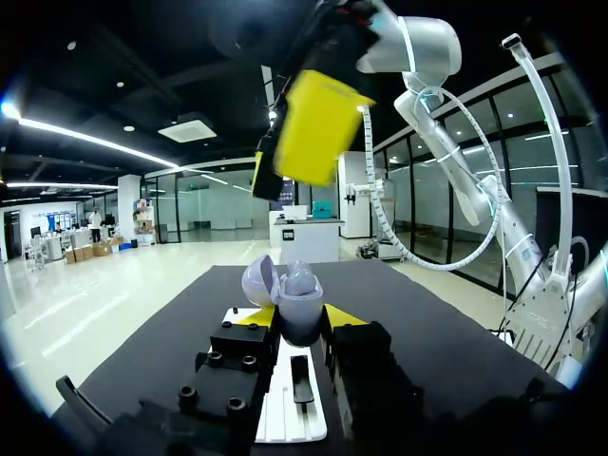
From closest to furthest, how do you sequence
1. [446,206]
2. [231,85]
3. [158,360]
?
[158,360] < [231,85] < [446,206]

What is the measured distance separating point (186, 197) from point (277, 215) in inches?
110.02

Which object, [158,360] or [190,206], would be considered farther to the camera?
[190,206]

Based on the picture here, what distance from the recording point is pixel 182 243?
4.947m

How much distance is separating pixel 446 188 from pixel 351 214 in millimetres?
2500

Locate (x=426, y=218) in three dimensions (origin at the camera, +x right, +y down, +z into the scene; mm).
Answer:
(2089, -232, 3059)

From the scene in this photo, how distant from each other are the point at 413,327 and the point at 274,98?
9.727ft

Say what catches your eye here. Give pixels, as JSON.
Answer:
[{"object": "open lavender earbud case", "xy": [295, 295]}]

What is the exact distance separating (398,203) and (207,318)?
4.199m

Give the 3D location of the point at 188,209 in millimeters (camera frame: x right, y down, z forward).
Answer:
(-3216, -593, 4757)

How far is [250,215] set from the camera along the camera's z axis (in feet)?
16.168

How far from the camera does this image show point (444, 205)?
2.585 metres

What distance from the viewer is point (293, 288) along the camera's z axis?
106 mm

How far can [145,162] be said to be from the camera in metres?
3.805

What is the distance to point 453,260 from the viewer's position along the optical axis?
94.17 inches

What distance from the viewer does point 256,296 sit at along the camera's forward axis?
0.102 meters

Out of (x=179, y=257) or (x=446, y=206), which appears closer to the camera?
(x=446, y=206)

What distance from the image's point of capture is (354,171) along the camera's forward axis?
4758mm
